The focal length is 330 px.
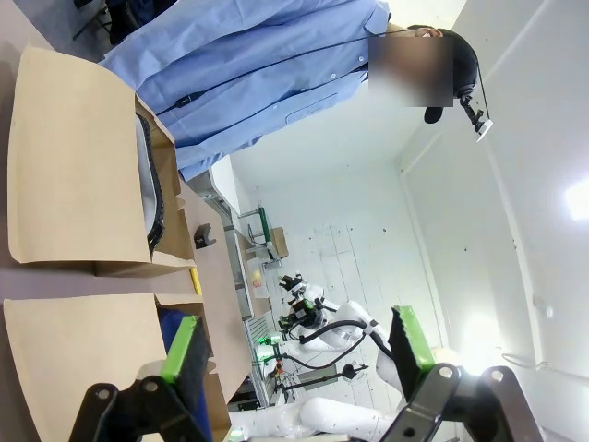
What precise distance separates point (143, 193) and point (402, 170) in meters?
3.528

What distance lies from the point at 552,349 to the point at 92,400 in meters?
2.412

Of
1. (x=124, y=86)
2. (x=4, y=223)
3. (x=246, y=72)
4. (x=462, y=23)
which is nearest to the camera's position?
(x=4, y=223)

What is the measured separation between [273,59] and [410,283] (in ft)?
10.465

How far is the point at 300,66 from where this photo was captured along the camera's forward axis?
67.3cm

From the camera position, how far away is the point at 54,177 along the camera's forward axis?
24.1 cm

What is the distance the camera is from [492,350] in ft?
7.586

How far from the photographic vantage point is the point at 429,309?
3314 mm

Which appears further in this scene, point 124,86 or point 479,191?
point 479,191

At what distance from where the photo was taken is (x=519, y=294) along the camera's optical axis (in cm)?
193.6

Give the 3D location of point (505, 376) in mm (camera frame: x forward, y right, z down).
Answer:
(80, 65, 47)

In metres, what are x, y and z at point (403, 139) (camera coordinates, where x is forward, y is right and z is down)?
(3.234, 1.114, -0.831)

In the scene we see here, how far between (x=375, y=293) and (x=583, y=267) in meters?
2.272

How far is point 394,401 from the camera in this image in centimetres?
318.5

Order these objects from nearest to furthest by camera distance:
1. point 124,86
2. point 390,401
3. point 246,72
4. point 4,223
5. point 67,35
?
point 4,223 → point 124,86 → point 246,72 → point 67,35 → point 390,401

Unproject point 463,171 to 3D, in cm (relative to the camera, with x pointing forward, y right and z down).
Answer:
(241.9, 134.6, -40.0)

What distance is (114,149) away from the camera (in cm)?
34.1

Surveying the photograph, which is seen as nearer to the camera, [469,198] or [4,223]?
[4,223]

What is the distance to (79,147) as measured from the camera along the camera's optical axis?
0.924ft

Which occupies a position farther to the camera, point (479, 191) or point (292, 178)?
point (292, 178)

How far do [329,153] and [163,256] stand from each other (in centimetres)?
312.8

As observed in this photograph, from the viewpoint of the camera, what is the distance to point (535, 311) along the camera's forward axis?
1.762m

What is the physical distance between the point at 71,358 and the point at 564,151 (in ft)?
6.736
